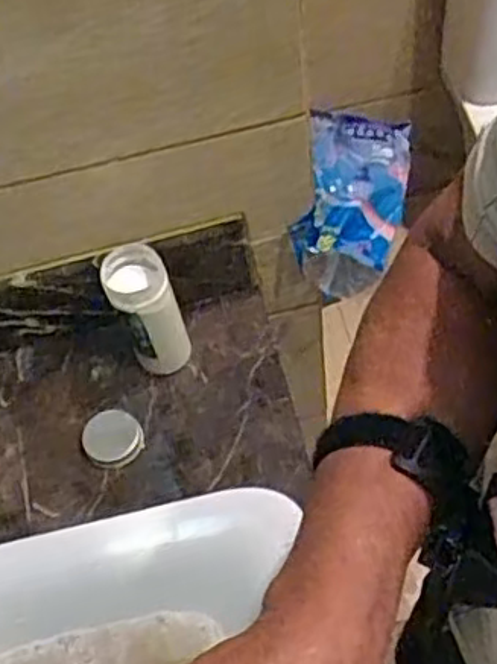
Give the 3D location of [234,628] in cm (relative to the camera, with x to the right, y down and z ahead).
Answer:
(-1.2, 24.7, 69.1)

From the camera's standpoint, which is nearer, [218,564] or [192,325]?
[218,564]

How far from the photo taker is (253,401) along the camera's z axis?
86.4 centimetres

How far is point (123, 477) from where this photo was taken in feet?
2.733

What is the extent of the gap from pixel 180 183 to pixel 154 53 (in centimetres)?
14.2

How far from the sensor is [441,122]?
1.561 metres

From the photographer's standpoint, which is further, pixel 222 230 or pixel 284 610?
pixel 222 230

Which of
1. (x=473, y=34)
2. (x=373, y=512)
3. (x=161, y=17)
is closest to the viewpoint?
(x=373, y=512)

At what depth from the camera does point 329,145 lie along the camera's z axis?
3.252 ft

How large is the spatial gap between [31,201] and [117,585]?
1.132ft

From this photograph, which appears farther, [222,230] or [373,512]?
[222,230]

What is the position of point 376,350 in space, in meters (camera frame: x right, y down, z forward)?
(0.065, 0.009, 0.429)

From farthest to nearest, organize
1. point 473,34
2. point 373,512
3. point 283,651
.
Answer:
1. point 473,34
2. point 373,512
3. point 283,651

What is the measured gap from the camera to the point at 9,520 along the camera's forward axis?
2.697 feet

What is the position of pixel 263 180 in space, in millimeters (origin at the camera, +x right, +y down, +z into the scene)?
(15, -143, 825)

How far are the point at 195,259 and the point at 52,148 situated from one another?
193 mm

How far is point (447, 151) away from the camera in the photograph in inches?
62.94

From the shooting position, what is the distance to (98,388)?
89.7 cm

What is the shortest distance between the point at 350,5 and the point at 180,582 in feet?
3.475

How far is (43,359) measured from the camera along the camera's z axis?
0.914 metres

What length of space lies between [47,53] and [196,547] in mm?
404

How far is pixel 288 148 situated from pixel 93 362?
304mm

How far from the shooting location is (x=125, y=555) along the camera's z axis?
706 mm
